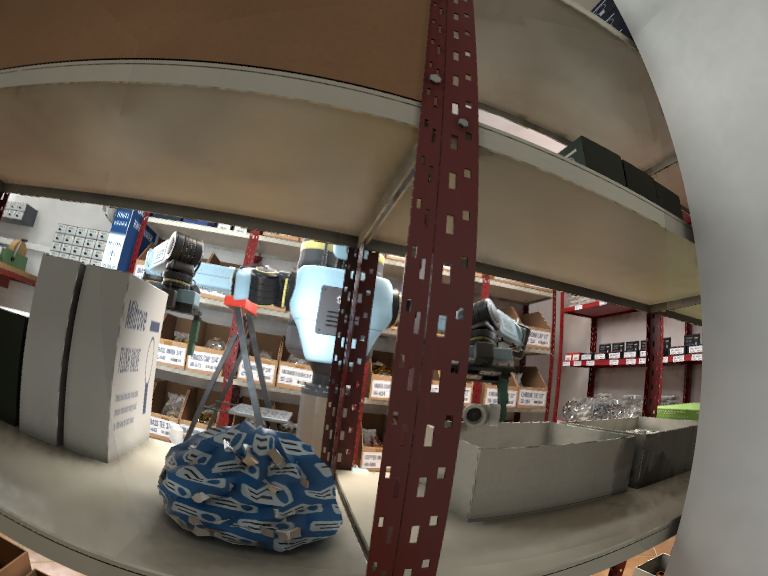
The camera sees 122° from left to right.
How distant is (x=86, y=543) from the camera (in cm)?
16.2

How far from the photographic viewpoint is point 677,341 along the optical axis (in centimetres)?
173.7

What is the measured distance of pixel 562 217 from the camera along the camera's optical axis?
1.493 feet

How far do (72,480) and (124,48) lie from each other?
1.471 feet

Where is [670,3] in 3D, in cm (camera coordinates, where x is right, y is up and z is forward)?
(51.1, 50.8, 35.0)

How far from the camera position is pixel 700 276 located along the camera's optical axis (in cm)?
35.3

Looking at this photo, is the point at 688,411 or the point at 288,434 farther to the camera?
the point at 688,411

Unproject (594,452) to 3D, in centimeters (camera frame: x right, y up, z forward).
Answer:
(31.5, -24.6, 43.8)

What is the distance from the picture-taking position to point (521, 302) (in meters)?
2.83

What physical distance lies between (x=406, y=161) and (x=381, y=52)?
12.4cm

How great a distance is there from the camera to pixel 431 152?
284 mm

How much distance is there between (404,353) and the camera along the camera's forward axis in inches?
9.74

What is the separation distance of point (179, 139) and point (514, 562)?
0.59 m

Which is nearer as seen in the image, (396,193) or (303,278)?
(396,193)

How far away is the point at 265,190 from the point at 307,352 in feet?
1.94

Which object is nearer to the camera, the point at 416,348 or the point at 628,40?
the point at 416,348

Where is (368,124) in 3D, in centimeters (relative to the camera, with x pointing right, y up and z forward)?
(-1.5, 16.0, 32.8)

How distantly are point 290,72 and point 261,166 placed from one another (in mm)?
175

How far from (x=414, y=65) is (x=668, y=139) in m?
0.88

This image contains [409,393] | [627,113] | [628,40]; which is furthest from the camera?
[627,113]

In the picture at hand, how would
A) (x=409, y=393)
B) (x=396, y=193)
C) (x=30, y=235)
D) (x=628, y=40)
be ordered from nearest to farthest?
(x=409, y=393), (x=396, y=193), (x=628, y=40), (x=30, y=235)

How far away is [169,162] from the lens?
0.42 meters

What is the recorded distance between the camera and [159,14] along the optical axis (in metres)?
0.25
